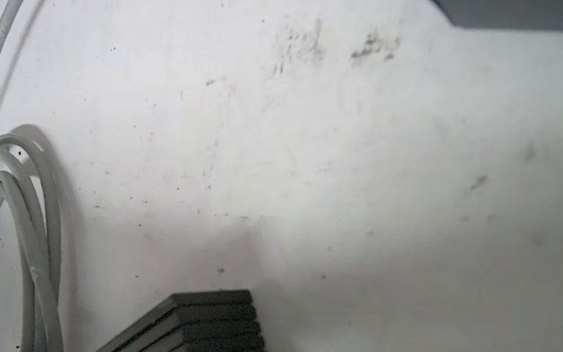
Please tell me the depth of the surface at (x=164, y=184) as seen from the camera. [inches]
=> 5.8 inches
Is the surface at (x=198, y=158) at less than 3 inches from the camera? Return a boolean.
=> false
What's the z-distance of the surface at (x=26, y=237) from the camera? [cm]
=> 17.4 centimetres
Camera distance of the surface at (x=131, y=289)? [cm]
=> 14.9 centimetres
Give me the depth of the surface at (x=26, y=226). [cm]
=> 17.8 centimetres
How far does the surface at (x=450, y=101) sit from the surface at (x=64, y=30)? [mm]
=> 217 millimetres
